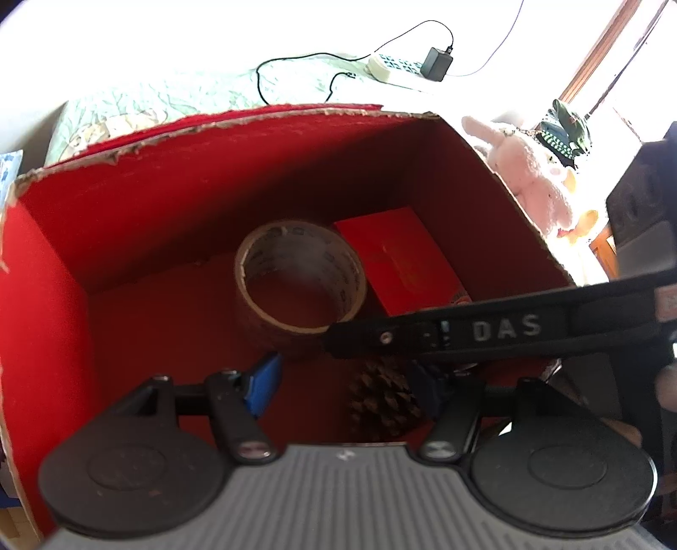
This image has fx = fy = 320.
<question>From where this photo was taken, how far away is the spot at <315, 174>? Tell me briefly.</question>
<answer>Looks like 22 cm.</answer>
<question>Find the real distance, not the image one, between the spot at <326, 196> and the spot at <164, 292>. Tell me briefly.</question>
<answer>Roughly 15 cm in a straight line.</answer>
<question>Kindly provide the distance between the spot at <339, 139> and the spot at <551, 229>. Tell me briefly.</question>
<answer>Somewhere around 25 cm.</answer>
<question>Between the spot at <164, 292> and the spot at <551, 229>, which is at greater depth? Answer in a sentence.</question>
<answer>The spot at <551, 229> is more distant.</answer>
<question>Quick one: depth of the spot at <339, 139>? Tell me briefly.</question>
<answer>Depth: 20 cm.</answer>
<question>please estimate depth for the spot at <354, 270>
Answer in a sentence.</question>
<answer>That's 21 cm.</answer>
